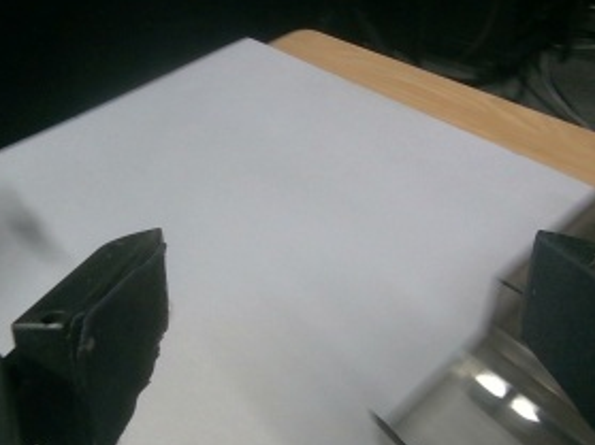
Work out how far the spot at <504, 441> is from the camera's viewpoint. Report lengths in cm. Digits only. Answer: 23.9
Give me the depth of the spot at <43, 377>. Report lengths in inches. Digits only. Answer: 2.4
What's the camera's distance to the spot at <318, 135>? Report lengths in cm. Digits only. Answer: 45.5
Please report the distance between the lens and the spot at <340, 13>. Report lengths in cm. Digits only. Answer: 150.1
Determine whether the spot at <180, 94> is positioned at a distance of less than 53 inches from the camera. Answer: Yes
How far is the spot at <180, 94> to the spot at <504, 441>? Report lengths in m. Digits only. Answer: 0.475
